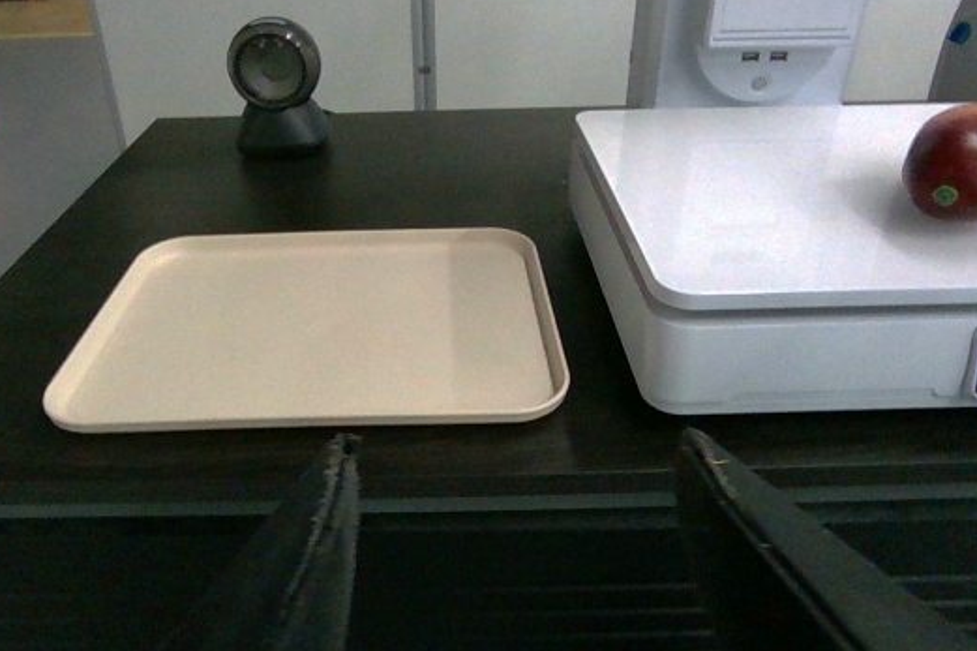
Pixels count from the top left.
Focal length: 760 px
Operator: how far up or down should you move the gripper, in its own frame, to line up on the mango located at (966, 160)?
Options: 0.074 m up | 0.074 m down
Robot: 0.074 m down
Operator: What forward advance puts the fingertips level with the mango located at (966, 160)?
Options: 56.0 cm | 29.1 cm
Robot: 29.1 cm
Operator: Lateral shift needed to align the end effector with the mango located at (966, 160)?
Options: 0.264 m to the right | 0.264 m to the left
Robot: 0.264 m to the right
